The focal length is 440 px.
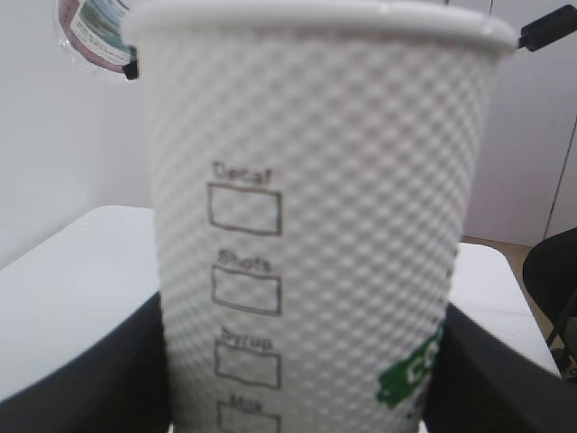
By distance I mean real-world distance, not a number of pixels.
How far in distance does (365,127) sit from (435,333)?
0.149 ft

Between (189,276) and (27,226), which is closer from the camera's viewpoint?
(189,276)

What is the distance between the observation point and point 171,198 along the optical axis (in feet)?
0.25

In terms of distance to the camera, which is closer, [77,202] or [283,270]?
[283,270]

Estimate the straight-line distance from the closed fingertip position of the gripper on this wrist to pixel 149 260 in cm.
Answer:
48.8

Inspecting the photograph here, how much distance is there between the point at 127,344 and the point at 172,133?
0.04 meters

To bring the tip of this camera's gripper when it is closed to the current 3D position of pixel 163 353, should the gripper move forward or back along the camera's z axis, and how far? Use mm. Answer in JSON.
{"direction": "back", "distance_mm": 22}

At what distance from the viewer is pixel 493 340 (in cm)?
9.0

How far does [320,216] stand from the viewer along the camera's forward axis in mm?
67

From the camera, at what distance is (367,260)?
7.1 cm

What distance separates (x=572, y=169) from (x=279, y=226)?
215.8 cm

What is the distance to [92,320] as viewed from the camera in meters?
0.46

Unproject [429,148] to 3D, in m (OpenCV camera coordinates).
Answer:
(0.021, -0.008, 0.067)

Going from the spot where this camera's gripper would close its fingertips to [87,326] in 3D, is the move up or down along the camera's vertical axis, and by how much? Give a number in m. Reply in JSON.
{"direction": "down", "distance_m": 0.093}

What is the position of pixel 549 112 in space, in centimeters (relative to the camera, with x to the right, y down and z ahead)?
(105.2, -36.2, 180.6)

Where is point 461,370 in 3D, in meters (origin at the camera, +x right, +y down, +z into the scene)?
(0.033, 0.032, 0.085)

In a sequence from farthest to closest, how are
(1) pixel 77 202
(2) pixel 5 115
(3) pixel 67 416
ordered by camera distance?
(1) pixel 77 202 → (2) pixel 5 115 → (3) pixel 67 416

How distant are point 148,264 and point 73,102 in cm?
26.3

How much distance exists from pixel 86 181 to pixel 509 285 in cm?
61.0

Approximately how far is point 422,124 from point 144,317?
0.232 ft

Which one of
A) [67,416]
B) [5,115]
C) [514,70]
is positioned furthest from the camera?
[514,70]

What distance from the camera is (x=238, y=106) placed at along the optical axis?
0.211ft

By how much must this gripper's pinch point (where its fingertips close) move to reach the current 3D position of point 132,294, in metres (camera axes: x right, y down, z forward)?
(-0.178, 0.072, 0.380)

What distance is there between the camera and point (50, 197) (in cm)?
61.7

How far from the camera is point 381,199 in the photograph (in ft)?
0.22

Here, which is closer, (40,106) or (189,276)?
(189,276)

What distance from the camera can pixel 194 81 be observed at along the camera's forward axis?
6.6 cm
